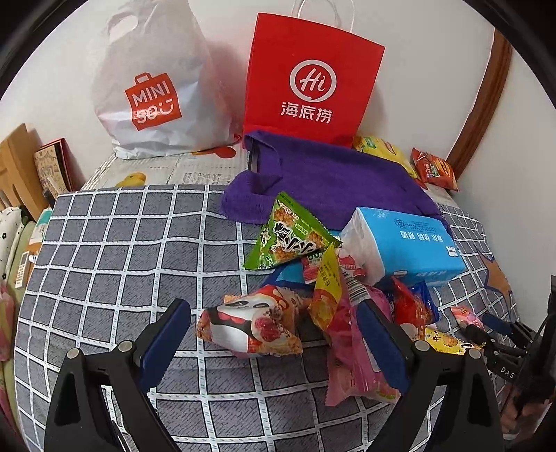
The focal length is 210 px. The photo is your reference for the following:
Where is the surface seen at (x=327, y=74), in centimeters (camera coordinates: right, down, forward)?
(9.3, -29.0, 27.9)

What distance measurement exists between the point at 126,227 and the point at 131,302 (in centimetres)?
9.8

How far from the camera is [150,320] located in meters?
0.156

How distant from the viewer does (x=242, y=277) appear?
20.3 cm

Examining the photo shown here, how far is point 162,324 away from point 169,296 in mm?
108

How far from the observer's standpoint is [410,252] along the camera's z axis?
0.184 metres

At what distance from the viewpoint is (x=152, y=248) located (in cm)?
20.3

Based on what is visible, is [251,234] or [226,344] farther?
[251,234]

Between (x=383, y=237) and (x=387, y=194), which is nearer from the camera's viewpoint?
(x=383, y=237)

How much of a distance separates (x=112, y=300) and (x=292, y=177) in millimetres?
298

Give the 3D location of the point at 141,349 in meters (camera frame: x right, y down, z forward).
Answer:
(-0.051, 0.041, 0.063)

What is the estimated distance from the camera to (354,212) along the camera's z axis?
0.746 feet

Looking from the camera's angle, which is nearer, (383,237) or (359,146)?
(383,237)

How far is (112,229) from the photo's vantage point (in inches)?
8.05

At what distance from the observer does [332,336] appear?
137 mm

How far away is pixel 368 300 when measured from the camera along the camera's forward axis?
0.099 metres

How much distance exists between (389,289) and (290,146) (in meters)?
0.302

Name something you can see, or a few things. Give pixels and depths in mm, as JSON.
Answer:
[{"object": "pink packet", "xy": [351, 351], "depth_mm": 121}, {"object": "blue tissue pack", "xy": [402, 243], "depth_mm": 189}, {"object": "white Miniso bag", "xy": [153, 87], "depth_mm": 225}, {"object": "panda-print triangular packet", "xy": [249, 322], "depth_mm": 117}, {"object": "green triangular packet", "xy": [287, 236], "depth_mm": 184}, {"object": "red paper bag", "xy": [309, 79], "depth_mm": 289}]
